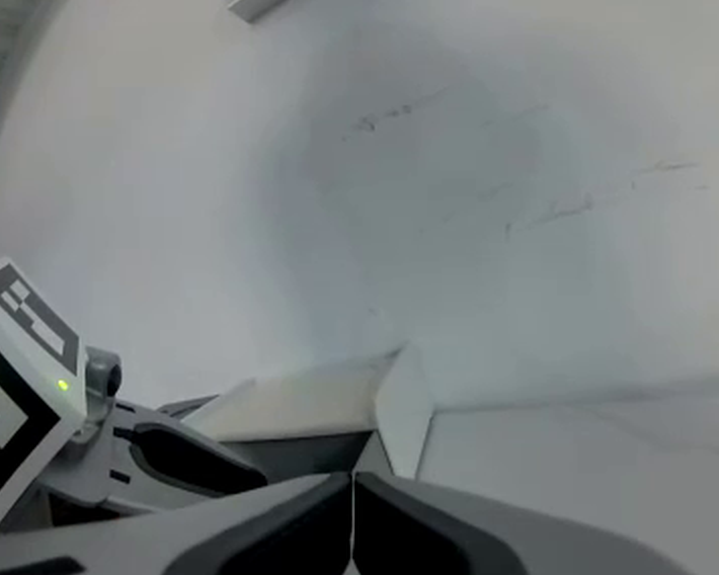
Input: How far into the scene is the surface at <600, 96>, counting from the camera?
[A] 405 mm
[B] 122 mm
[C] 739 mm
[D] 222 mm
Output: D
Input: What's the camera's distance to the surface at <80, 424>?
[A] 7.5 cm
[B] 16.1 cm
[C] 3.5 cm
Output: A
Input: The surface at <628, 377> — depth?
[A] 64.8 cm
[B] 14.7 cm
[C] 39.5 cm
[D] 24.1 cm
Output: D
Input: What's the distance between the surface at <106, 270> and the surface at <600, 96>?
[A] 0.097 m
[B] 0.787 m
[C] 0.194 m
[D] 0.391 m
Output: B
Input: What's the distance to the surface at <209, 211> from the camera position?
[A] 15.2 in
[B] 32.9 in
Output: A
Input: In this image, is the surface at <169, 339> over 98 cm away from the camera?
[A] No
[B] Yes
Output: A
